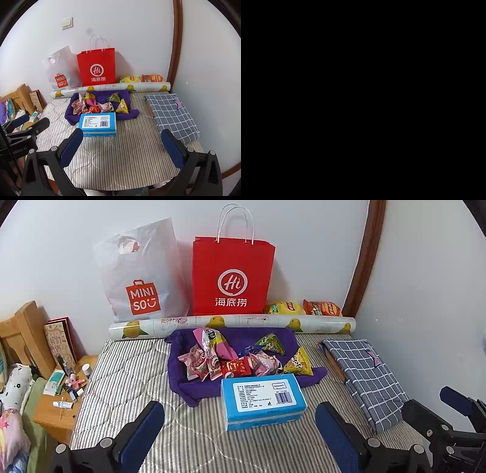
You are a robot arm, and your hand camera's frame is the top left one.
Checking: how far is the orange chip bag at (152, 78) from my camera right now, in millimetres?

670 millimetres from the camera.

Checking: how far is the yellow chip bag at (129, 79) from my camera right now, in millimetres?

649 millimetres from the camera.

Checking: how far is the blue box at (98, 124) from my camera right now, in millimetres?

349 millimetres from the camera.

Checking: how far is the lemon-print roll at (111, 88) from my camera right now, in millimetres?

567 millimetres from the camera.

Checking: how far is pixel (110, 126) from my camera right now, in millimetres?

346 millimetres from the camera.

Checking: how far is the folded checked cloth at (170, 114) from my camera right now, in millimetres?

431 millimetres from the camera.

